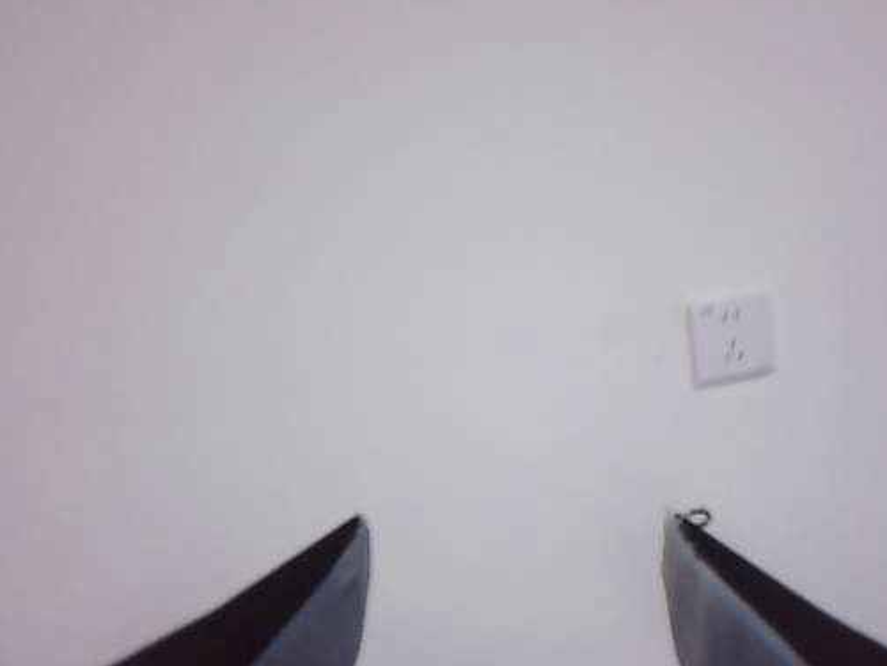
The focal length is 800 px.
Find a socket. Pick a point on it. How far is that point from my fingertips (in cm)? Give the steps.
Where the fingertips would meet: at (522, 535), depth ≈ 13.4 cm
Socket: at (731, 338), depth ≈ 84.0 cm
Ahead = object depth - fingertip depth = 84.0 - 13.4 = 70.6 cm
Right of the fingertips ≈ 21.9 cm
Down from the fingertips ≈ -7.1 cm
Distance = sqrt(ahead^2 + right^2 + down^2) = sqrt(70.6^2 + 21.9^2 + (-7.1)^2) = 74.3 cm
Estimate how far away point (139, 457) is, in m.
0.790
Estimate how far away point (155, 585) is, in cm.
81.7
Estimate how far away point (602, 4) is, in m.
0.783
